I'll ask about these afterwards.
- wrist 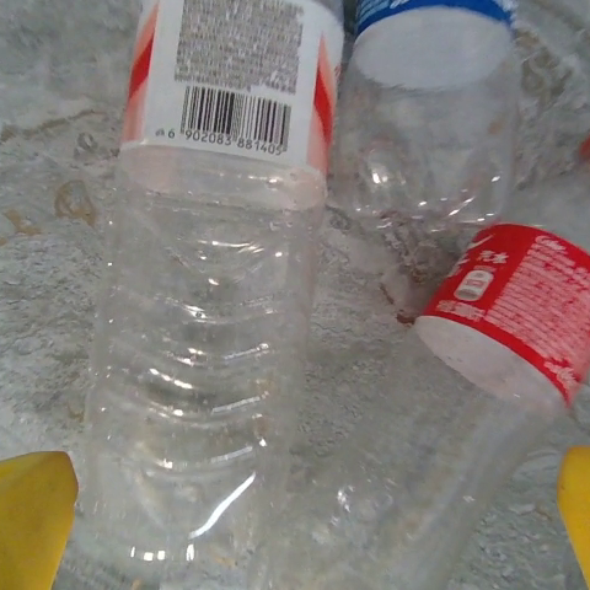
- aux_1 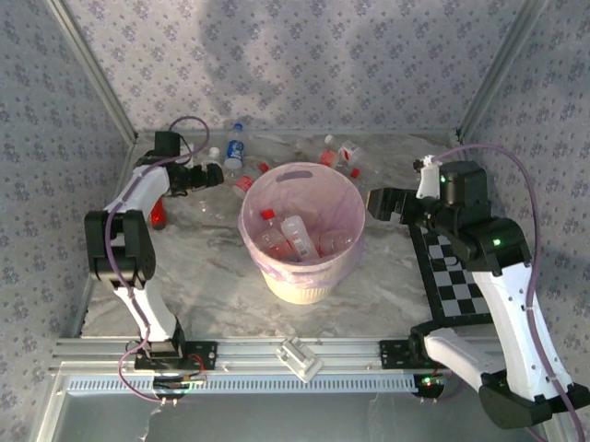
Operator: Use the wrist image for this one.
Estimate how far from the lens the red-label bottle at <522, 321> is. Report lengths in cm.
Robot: About 15.9 cm.
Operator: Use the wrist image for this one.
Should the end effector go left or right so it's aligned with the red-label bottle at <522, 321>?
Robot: Right.
